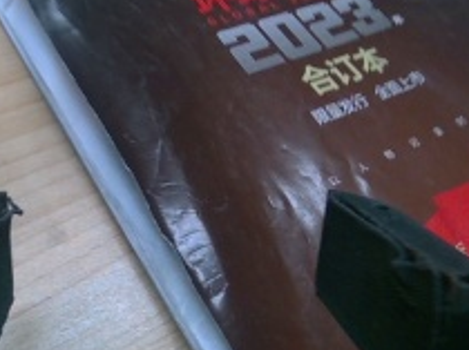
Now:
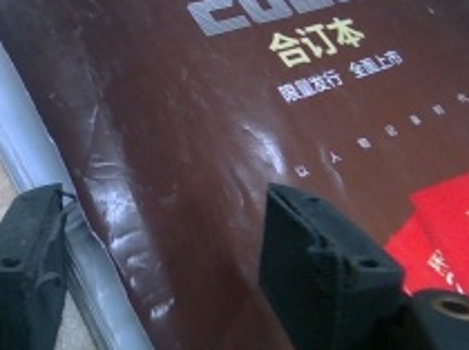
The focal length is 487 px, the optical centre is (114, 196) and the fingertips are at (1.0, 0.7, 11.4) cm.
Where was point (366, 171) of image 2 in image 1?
[391, 178]
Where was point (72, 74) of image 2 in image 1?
[140, 117]
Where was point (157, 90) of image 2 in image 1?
[208, 122]
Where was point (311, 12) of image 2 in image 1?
[338, 46]
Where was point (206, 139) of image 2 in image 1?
[250, 158]
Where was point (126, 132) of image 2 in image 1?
[185, 158]
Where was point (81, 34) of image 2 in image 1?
[145, 84]
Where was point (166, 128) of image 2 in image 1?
[217, 152]
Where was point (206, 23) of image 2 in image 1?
[247, 63]
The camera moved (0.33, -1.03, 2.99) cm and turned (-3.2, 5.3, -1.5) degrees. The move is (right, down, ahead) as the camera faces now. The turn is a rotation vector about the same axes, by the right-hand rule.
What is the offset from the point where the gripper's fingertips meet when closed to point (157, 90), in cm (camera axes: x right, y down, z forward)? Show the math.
Match in image 1: (208, 122)
Lens distortion: too large to triangulate
Estimated depth ≈ 12.7 cm
Right of the camera = (x - centre x) × depth / focal length = (157 - 114) × 12.7 / 487 = 1.1 cm
Down from the camera = (y - centre y) × depth / focal length = (90 - 196) × 12.7 / 487 = -2.8 cm
From the fingertips = (right, down, depth) - fingertips = (1.1, -2.8, 12.7) - (1.0, 0.7, 11.4) = (0.1, -3.5, 1.3) cm
Would closing now pinch that exact spot? no
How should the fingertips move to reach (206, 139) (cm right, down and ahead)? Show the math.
Match in image 1: (250, 158)
Lens distortion: small
Corrected for the turn = (250, 158) rotated by (3.2, -5.3, 1.5) degrees = (204, 135)
Disparity in y = 135 - 139 = -4 px, too small to triangulate
Estimated depth ≈ 12.0 cm
Right of the camera = (x - centre x) × depth / focal length = (206 - 114) × 12.0 / 487 = 2.3 cm
Down from the camera = (y - centre y) × depth / focal length = (139 - 196) × 12.0 / 487 = -1.4 cm
From the fingertips = (right, down, depth) - fingertips = (2.3, -1.4, 12.0) - (1.0, 0.7, 11.4) = (1.3, -2.1, 0.6) cm
Would closing now pinch that exact spot? no
